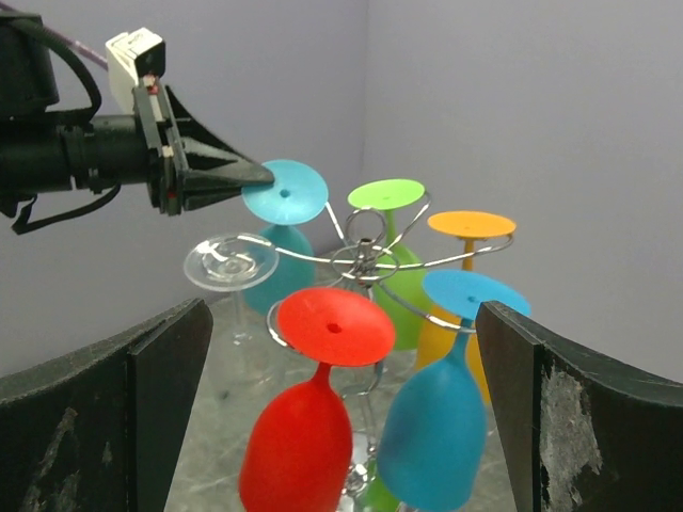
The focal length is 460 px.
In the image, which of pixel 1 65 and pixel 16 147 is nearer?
pixel 1 65

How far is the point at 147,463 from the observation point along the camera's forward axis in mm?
107

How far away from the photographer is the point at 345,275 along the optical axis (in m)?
0.368

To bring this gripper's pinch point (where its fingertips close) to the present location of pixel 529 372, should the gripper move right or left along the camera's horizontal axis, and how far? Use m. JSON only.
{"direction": "right", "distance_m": 0.041}

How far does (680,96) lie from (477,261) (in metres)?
0.413

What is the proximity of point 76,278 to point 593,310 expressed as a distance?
79.8 centimetres

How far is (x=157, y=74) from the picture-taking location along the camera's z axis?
0.423 metres

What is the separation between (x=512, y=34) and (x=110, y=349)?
74.5cm

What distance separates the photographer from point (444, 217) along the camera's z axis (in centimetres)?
42.7

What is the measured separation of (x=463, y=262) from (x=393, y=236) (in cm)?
6.7

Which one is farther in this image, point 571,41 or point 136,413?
point 571,41

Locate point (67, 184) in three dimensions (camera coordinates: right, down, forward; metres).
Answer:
(-0.208, -0.055, 0.359)

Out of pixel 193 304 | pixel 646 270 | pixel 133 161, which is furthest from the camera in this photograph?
pixel 646 270

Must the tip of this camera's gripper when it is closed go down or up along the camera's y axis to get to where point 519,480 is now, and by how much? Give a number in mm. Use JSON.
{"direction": "down", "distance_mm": 36}

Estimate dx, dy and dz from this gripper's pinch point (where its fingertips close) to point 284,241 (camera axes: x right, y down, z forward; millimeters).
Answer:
(-56, -32, 308)

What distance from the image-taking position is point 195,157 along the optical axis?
0.385 m

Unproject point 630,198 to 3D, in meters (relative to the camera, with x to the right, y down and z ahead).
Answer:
(0.407, -0.081, 0.631)

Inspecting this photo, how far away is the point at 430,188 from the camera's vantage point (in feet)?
2.947

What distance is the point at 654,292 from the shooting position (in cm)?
64.4

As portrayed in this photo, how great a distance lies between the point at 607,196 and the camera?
0.654 metres

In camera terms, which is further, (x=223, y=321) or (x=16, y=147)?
(x=223, y=321)

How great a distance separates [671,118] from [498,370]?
0.613 m

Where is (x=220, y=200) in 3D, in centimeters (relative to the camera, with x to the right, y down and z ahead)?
(-10.6, -4.9, 41.0)

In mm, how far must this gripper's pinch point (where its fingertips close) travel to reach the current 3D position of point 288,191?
281

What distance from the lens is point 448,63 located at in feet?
2.555

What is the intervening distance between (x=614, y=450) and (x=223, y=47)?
76.3 centimetres

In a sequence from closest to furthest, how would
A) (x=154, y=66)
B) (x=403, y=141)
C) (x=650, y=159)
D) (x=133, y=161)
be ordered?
(x=133, y=161) < (x=154, y=66) < (x=650, y=159) < (x=403, y=141)
